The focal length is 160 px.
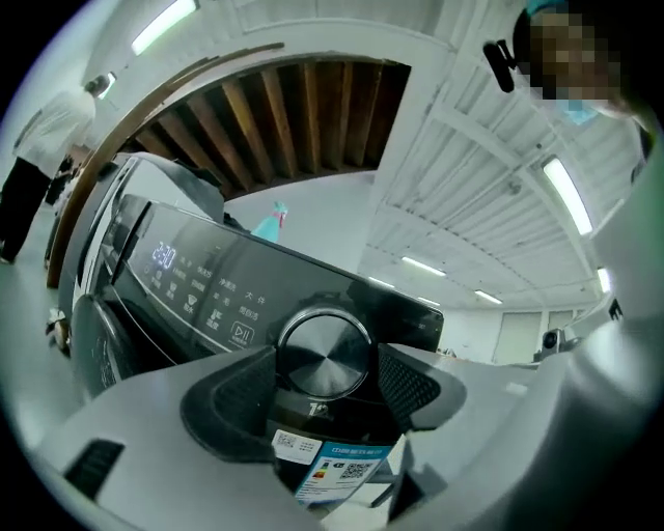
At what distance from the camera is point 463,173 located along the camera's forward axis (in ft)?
4.407

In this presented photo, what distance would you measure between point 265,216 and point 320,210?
61.6 centimetres

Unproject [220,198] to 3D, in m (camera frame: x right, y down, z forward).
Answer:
(-0.545, -0.335, 0.647)

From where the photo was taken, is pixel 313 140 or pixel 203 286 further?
pixel 313 140

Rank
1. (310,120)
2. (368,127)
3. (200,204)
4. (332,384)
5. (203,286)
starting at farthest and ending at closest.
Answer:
(368,127) → (310,120) → (200,204) → (203,286) → (332,384)

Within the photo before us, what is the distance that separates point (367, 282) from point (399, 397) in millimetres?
83

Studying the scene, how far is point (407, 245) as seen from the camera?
346.0 centimetres

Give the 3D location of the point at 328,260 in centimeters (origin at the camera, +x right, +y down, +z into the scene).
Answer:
(-2.7, -5.7, 164.2)

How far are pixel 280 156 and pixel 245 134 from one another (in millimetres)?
435

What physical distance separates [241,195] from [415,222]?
2.670 metres

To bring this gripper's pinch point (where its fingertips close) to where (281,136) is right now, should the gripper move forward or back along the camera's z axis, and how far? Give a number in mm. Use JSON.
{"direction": "forward", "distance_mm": 1013}

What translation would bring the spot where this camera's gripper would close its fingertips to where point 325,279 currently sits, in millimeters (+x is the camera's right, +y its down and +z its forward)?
(-12, -43, 11)

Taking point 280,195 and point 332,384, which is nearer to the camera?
point 332,384

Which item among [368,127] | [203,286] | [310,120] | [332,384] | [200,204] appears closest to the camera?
[332,384]

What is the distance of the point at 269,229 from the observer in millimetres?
408

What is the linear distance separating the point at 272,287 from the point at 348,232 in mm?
1660

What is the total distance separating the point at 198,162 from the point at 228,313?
1.808 metres

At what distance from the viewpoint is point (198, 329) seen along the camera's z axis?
10.1 centimetres

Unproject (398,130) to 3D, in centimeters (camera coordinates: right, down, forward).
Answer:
(60.7, -122.0, 107.7)

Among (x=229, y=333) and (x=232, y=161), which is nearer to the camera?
(x=229, y=333)

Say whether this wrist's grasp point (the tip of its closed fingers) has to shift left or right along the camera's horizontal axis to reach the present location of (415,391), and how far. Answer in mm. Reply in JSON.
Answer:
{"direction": "right", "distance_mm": 29}

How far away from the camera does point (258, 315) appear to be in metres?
0.108

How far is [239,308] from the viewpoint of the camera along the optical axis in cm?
10.8

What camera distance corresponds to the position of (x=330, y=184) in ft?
5.740

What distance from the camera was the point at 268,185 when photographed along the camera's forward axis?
5.472ft

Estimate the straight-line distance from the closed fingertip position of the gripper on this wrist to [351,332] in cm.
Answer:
1.2

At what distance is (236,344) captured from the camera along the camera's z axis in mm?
101
